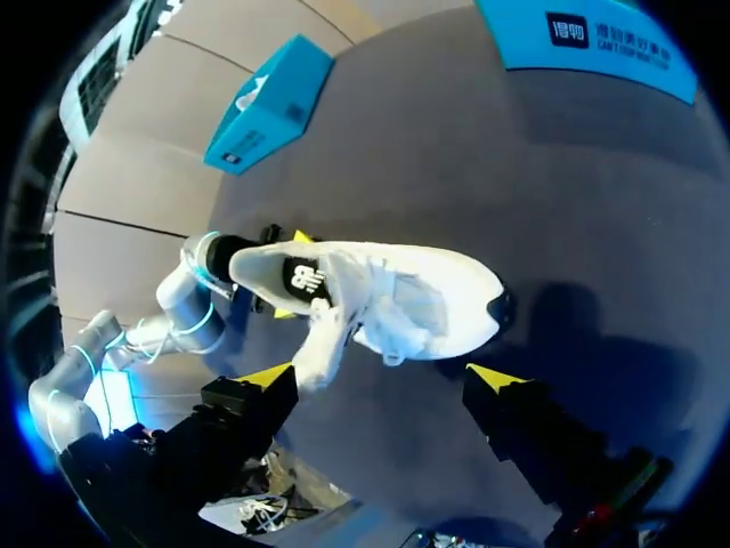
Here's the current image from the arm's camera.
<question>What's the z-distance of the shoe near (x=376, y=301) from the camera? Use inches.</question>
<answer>7.2</answer>
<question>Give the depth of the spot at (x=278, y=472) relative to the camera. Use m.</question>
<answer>1.615</answer>
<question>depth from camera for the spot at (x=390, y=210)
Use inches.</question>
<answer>11.0</answer>
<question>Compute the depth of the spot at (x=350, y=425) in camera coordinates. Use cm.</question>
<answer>27.6</answer>
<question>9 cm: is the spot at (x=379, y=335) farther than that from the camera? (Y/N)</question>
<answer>Y</answer>
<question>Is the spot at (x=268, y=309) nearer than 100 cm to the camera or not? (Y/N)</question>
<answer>Y</answer>
